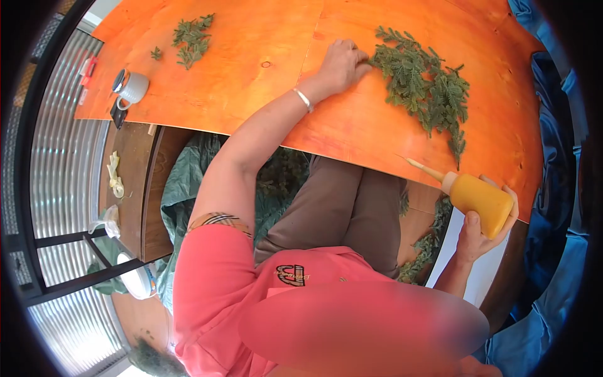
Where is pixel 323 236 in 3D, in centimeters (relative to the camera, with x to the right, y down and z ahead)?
(5.4, 11.4, 41.0)

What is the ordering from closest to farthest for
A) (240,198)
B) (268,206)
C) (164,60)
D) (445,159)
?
(240,198), (445,159), (164,60), (268,206)

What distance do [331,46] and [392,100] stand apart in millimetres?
154

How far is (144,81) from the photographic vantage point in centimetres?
38.7

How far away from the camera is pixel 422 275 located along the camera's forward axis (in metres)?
0.710

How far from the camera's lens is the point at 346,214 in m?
0.404

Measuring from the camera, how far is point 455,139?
269 millimetres

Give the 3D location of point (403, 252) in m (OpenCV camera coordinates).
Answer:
(0.503, 0.329, 0.795)

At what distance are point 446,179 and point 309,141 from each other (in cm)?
23.4

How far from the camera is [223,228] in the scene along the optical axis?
0.201 m

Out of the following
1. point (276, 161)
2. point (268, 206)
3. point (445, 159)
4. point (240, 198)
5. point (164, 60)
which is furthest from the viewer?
point (276, 161)

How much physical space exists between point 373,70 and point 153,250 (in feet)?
2.578

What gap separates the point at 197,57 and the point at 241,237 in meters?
0.467

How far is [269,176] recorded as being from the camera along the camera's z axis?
76.1 centimetres

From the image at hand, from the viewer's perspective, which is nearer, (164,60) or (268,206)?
(164,60)

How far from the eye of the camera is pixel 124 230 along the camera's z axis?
46.3 cm

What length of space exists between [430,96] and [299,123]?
0.267 metres

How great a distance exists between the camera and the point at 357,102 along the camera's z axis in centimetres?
32.8

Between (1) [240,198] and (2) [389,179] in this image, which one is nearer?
(1) [240,198]

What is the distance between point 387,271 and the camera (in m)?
0.376

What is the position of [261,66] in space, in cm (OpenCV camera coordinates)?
(-8.0, -25.6, 35.9)

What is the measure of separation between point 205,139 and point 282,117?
15.19 inches

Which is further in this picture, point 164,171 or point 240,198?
point 164,171
